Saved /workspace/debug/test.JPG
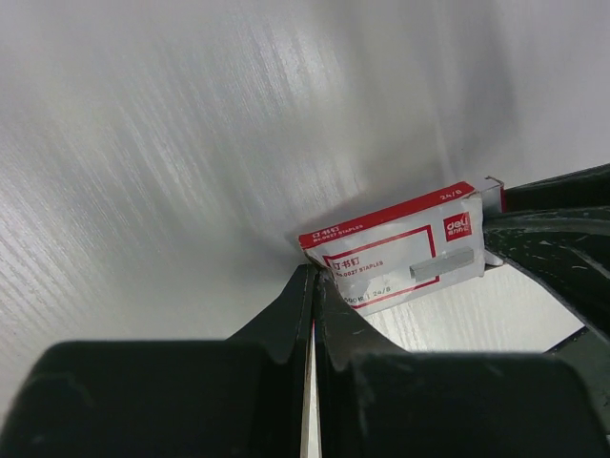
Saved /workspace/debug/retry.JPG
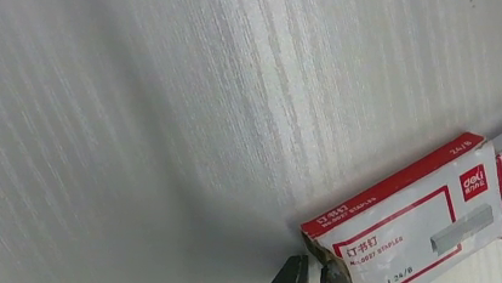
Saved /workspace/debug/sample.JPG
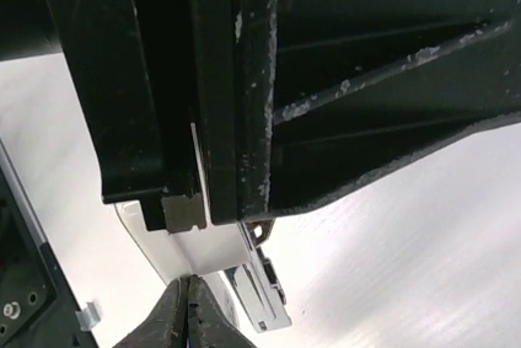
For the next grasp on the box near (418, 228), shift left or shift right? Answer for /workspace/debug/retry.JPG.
right
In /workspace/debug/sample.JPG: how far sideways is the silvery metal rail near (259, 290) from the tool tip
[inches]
0.9 in right
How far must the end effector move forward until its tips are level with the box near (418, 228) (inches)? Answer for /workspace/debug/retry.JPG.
about 0.5 in
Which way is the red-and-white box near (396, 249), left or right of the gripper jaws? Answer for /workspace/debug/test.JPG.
right
